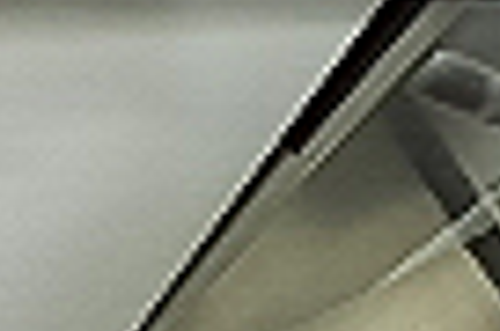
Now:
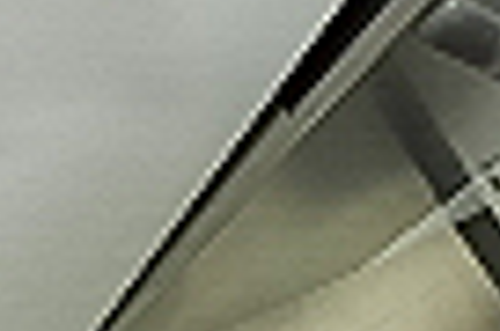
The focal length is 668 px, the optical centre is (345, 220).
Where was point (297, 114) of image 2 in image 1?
[305, 152]
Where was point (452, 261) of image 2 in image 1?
[461, 277]
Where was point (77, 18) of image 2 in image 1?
[106, 87]
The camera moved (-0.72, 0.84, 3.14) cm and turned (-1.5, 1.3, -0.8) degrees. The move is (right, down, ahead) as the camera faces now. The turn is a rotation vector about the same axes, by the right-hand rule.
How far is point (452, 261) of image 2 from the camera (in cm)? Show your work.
Same point in image 1: (461, 277)
Lens distortion: small
Without the rotation = (461, 277) rotated by (1.5, -1.3, 0.8) degrees = (445, 261)
Shift in x = 445 - 452 = -7 px, too small to triangulate
Estimated depth ≈ 156.1 cm
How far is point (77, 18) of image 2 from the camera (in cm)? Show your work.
Same point in image 1: (106, 87)
Lens distortion: small
Without the rotation = (106, 87) rotated by (1.5, -1.3, 0.8) degrees = (89, 64)
Shift in y = 64 - 18 = 46 px
Pixels from centre = 64 - 220 = -156 px
Depth = (focal length · move down - pixels from centre · move ahead) / shift = (668 · 0.84 - (-156) · 3.14) / 46 = (561.12 - (-489.84)) / 46 = 1050.96 / 46 = 22.8 cm
